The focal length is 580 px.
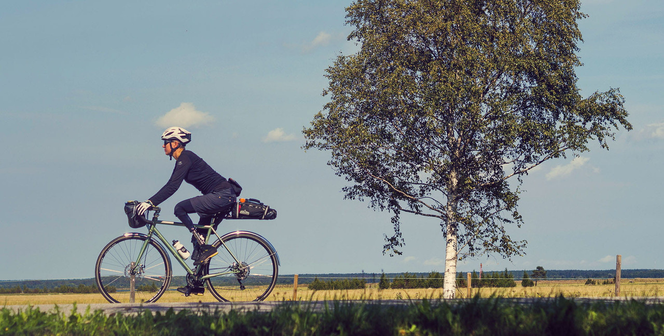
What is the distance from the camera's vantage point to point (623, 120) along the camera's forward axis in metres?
21.7

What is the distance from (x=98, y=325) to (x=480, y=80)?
61.0ft

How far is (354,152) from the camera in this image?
21750 mm

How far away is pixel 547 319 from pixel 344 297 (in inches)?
74.7

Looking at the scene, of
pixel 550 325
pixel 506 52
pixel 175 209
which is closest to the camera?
pixel 550 325

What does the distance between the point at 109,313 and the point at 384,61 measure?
1822 centimetres

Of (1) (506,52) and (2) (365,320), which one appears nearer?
(2) (365,320)

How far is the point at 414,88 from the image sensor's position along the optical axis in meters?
21.0

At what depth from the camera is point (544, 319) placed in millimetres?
4562

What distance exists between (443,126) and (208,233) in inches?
574

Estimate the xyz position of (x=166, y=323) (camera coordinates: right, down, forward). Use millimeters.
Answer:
(-1455, 1367, 5137)

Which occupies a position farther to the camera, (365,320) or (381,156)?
(381,156)

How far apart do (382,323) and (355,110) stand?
18.4 metres

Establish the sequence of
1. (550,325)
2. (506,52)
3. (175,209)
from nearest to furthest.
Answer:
(550,325) → (175,209) → (506,52)

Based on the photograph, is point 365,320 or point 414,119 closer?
point 365,320

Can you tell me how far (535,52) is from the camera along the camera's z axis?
71.2ft

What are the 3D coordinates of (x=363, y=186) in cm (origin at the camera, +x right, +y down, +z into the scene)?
(125, 71, 2284)

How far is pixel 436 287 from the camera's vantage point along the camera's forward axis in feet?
120

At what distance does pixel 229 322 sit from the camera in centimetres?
479

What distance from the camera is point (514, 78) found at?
2177 cm

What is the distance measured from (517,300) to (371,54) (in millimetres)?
18377

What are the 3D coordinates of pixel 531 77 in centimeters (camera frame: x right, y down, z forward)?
(748, -339, 2188)

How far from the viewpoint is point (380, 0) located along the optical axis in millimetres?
23906
